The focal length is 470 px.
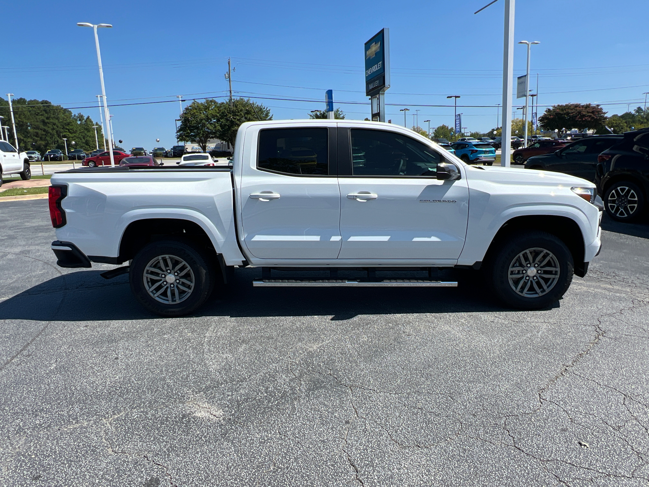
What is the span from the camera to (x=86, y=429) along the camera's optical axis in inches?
116

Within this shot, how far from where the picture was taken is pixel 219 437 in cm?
285

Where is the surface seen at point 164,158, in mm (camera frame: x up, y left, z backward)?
(11471, 21650, -63938)

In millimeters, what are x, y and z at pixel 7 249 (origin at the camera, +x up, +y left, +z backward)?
(-103, 5541, -8250)

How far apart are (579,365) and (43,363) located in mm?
4304

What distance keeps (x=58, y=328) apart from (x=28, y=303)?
1121 mm

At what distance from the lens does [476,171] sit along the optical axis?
4.75 m

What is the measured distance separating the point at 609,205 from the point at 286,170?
8175mm

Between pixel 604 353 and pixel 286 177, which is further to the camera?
pixel 286 177

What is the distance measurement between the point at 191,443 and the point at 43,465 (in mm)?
795

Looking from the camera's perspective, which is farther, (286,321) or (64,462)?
(286,321)

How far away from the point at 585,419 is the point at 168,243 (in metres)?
3.83

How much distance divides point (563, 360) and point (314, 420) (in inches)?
84.7

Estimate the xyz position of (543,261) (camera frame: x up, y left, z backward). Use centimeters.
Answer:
(-19, -226, -487)

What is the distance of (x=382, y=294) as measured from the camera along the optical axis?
18.3 feet

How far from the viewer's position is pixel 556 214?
4703mm

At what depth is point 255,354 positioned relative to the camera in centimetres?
398

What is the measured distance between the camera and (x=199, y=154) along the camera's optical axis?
25203mm

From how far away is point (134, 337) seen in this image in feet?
14.4

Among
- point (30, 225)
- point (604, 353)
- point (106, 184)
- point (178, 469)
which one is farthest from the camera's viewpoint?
point (30, 225)

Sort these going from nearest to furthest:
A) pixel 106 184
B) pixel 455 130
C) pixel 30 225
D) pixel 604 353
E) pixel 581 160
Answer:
pixel 604 353 < pixel 106 184 < pixel 30 225 < pixel 581 160 < pixel 455 130

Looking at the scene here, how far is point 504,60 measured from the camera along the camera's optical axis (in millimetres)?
13289
